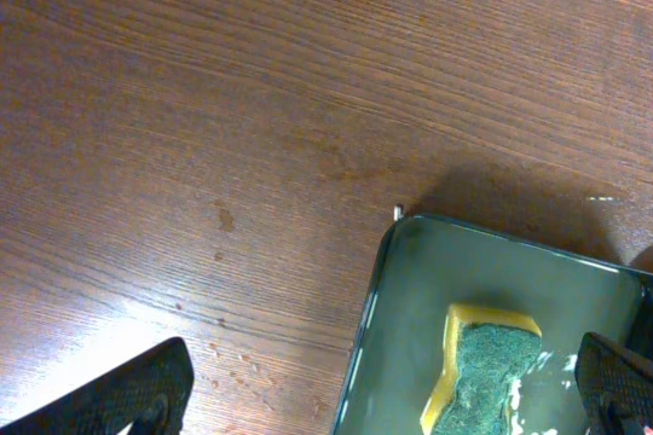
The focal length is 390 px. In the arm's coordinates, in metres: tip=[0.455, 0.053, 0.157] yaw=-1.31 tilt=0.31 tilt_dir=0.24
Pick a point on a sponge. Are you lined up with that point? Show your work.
Sponge: pixel (491, 340)
Spot straight below the gripper: (384, 233)
Offset right in the image ≈ 0.066 m
Offset up in the image ≈ -0.062 m
Image right, in the arm's axes = (cos(yaw), sin(yaw)) = (cos(-1.31), sin(-1.31)) = (0.258, -0.966)
Image up, in the arm's axes = (-sin(yaw), cos(yaw)) = (0.966, 0.258)
Move = offset right · image right + offset up · image up = 0.066 · (0.258, -0.966) + (-0.062) · (0.966, 0.258) = (-0.043, -0.080) m
Goal = tip + move = (0.455, 0.053) + (-0.043, -0.080) = (0.412, -0.027) m
Distance to move = √((-0.043)² + (-0.080)²) = 0.091 m
Lined up (within 0.02 m)? 0.091 ≥ 0.02, so no
